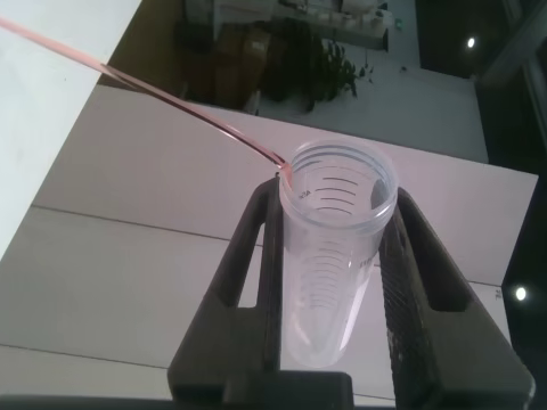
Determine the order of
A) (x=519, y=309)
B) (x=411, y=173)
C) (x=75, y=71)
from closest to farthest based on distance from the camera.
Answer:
(x=75, y=71) → (x=411, y=173) → (x=519, y=309)

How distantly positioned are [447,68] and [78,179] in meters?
4.46

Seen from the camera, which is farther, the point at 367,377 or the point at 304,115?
the point at 304,115

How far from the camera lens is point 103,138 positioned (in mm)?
1130

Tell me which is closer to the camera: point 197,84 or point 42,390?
point 42,390

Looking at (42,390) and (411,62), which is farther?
(411,62)

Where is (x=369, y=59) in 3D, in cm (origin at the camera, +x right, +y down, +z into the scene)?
(112.6, -168.9, 424.0)

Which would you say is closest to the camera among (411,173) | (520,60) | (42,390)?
(42,390)

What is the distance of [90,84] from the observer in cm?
39.0

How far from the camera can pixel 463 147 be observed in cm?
379.9

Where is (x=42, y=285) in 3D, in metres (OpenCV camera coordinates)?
(-0.626, 0.219, 1.043)

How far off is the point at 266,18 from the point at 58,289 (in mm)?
3175

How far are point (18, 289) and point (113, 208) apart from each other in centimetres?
32.3

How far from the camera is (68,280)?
1060 mm

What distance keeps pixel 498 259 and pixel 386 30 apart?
339.2cm

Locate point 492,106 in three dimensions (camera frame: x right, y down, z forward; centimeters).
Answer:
(250.2, -112.3, 403.8)

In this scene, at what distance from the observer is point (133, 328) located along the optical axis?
3.352 ft

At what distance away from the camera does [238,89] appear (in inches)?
136.39

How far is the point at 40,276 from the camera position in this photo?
3.461ft

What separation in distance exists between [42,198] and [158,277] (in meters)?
0.43

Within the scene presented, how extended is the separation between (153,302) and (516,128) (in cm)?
427.8

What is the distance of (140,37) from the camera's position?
2487 mm

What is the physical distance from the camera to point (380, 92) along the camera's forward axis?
399.4 centimetres
